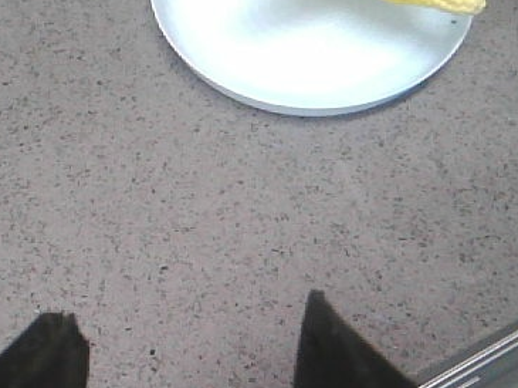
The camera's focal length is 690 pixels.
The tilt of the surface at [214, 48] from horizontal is 14 deg.
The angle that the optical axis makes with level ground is 60 deg.
